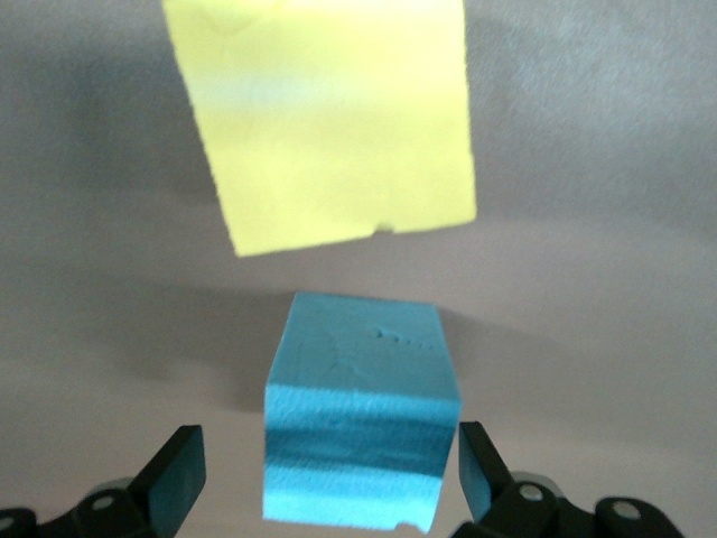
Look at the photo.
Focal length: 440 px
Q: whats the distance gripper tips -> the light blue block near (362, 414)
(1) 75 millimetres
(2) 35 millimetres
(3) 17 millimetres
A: (2)
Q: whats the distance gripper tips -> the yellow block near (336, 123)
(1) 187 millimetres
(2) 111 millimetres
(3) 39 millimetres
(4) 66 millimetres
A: (2)
